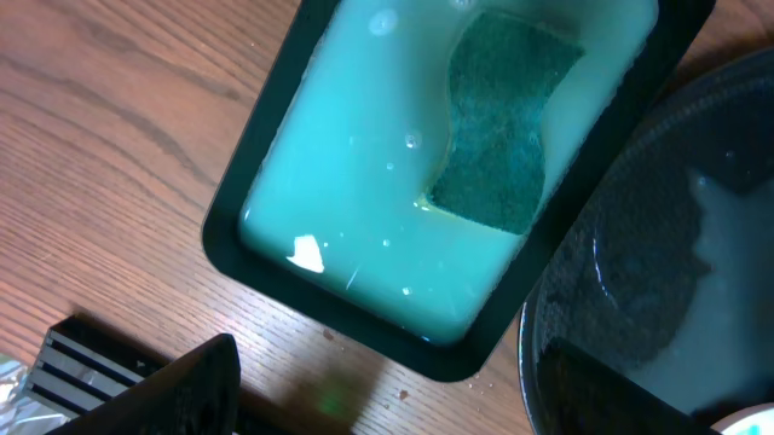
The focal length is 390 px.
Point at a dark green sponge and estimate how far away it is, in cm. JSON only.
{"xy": [502, 121], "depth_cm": 20.6}
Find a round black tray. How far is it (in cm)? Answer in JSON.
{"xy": [605, 266], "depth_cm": 25.6}
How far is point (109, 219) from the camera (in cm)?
26.7
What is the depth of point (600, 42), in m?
0.23
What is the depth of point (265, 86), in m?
0.22
